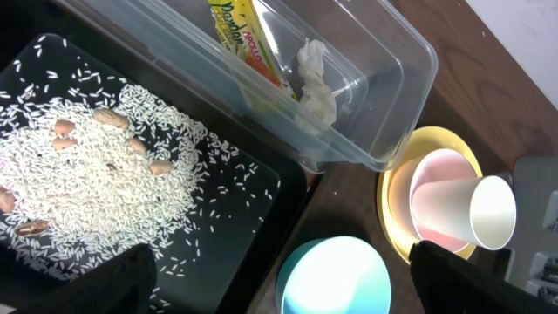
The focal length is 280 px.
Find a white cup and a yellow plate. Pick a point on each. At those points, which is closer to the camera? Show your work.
White cup: at (464, 208), depth: about 28.9 cm
Yellow plate: at (431, 138), depth: about 36.9 cm
Compare the depths: 28.9 < 36.9
Closer: white cup
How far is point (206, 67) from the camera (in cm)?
22.4
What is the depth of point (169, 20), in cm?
17.5
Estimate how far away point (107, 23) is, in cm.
23.9
